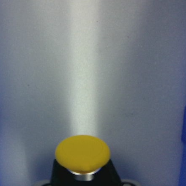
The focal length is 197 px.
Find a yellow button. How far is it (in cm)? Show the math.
Position in the image: (83, 153)
Opposite edges: (55, 155), (110, 155)
Span in pixels = 110 - 55 = 55 px
Real span ≈ 4.1 cm
Distance from the camera = focal length × real span / span in pixels = 197 × 4.1 / 55 = 14.7 cm
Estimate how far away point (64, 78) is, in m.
0.177
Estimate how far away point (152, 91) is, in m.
0.176
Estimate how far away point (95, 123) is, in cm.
18.5
